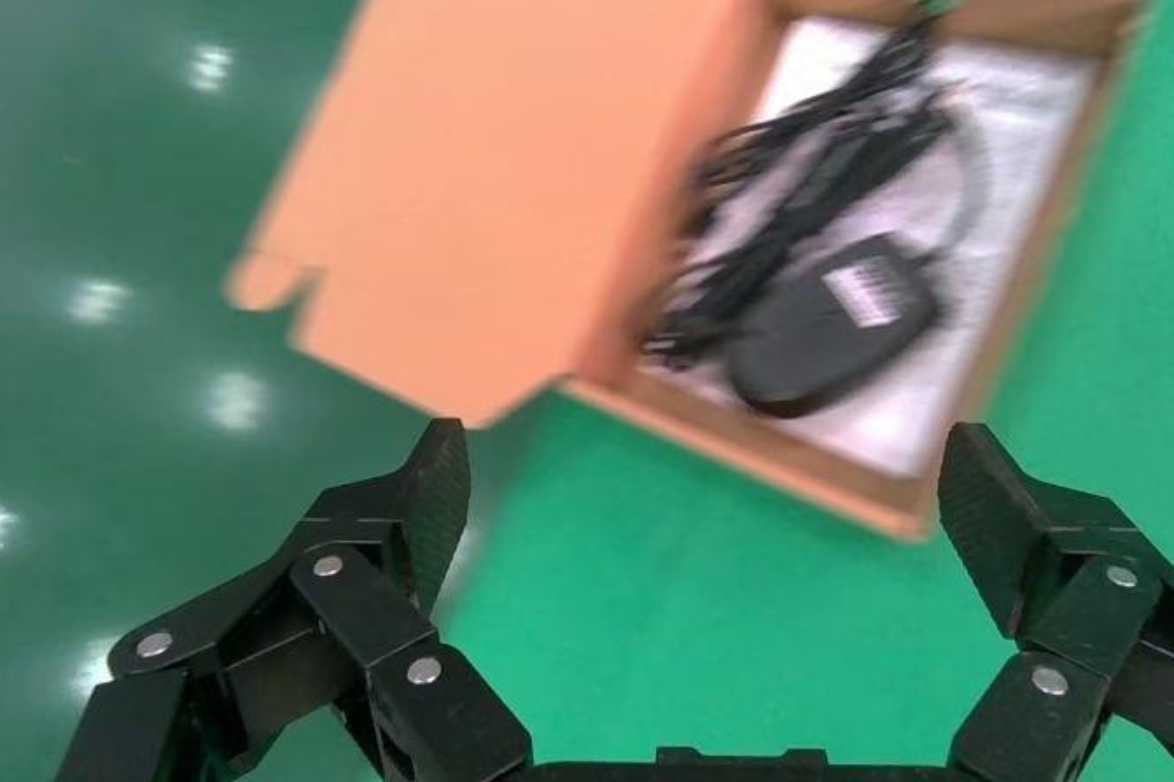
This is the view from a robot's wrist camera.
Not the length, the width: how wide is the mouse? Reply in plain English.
Edge to edge, the mouse spans 59 millimeters.
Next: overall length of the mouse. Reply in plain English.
The longest side of the mouse is approximately 100 millimeters.
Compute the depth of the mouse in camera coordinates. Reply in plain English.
The camera sees the mouse at a depth of 346 millimeters.
